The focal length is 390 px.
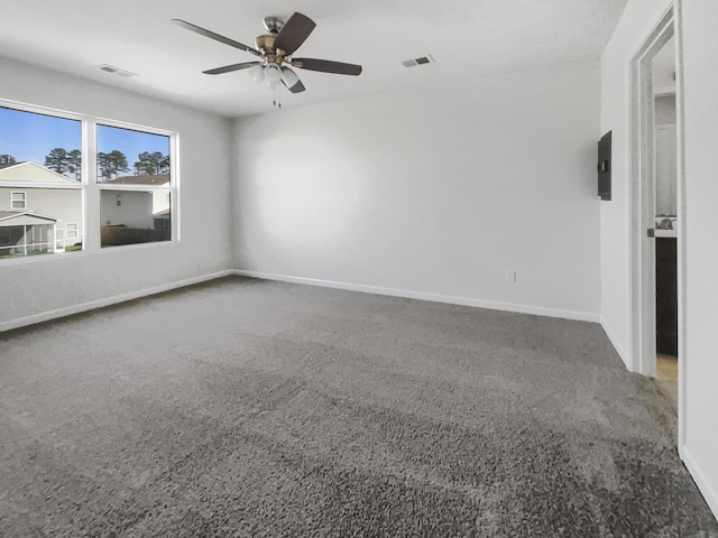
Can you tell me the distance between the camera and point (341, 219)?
5234 millimetres

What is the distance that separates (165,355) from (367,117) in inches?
141

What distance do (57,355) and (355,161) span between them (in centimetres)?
370

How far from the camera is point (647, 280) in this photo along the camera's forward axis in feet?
8.20

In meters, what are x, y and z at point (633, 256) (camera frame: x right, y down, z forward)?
(1.81, -0.09, 2.54)

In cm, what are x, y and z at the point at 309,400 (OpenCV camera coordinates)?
(-30, 79, 230)

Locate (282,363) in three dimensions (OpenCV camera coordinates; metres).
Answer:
(-0.57, 0.70, 2.84)

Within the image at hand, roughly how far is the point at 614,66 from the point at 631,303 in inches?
75.0

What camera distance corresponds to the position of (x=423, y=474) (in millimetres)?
1641

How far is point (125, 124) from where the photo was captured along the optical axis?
15.4ft

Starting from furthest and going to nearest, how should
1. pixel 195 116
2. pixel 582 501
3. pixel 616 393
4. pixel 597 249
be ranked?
pixel 195 116, pixel 597 249, pixel 616 393, pixel 582 501

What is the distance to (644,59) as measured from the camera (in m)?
2.43

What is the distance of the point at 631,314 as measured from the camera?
8.46ft

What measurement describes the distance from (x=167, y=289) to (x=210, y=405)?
352cm

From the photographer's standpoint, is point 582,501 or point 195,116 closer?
point 582,501

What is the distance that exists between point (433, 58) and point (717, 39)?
2.61 meters

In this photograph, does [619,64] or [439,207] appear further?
[439,207]

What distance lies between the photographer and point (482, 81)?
4160mm

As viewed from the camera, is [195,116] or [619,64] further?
[195,116]

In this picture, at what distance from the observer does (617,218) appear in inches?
116

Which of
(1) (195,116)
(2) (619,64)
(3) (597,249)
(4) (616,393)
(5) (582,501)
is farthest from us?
(1) (195,116)

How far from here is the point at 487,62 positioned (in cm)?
372

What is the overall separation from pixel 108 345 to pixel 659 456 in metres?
3.76
